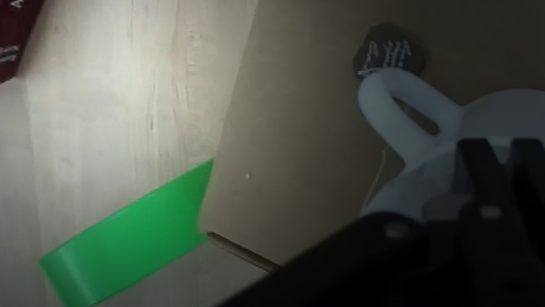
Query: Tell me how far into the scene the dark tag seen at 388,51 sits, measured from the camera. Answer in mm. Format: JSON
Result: {"estimate_mm": 284}
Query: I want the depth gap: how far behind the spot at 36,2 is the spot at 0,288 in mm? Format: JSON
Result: {"estimate_mm": 93}
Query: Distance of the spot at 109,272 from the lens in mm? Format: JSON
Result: {"estimate_mm": 412}
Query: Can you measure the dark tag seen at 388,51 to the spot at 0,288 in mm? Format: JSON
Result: {"estimate_mm": 395}
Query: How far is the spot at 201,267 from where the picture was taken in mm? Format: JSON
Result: {"estimate_mm": 470}
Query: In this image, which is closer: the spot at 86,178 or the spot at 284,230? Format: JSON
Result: {"estimate": "spot at 284,230"}
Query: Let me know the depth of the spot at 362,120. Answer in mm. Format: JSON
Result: {"estimate_mm": 301}
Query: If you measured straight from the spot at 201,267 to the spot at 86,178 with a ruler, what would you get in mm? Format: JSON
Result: {"estimate_mm": 102}
